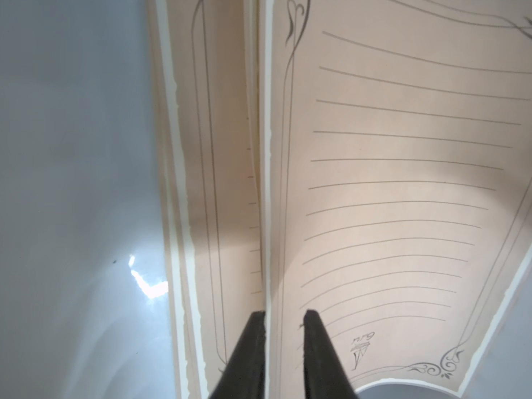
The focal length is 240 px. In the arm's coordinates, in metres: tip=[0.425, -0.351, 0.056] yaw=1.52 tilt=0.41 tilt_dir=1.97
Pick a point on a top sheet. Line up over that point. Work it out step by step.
Top sheet: pixel (408, 166)
Where the gripper would land: (265, 280)
Error right in the image ≈ 0.077 m
Error up in the image ≈ 0.048 m
Image right, in the arm's axes = (cos(yaw), sin(yaw)) = (cos(1.52), sin(1.52)) = (0.051, 0.999)
Image up, in the arm's axes = (-sin(yaw), cos(yaw)) = (-0.999, 0.051)
Move = error right * image right + error up * image up = 0.077 * (0.051, 0.999) + 0.048 * (-0.999, 0.051) = (-0.044, 0.079) m
Target = tip + move = (0.425, -0.351) + (-0.044, 0.079) = (0.381, -0.272) m
Distance to move = sqrt((-0.044)^2 + 0.079^2) = 0.090 m
Already lined up (within 0.02 m)? 0.090 >= 0.02, so no
